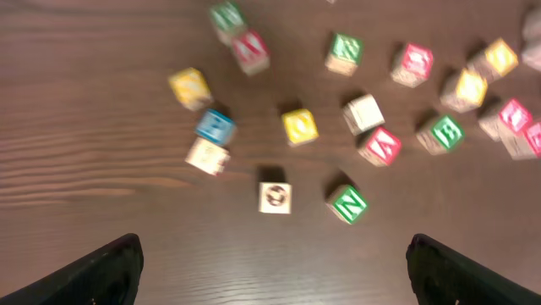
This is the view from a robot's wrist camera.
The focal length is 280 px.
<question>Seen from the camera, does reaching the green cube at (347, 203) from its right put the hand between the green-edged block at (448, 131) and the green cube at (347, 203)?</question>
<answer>yes</answer>
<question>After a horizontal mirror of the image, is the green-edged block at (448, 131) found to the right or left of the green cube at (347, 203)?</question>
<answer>left</answer>
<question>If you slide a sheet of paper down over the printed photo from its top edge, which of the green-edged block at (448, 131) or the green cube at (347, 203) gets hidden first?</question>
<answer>the green-edged block</answer>
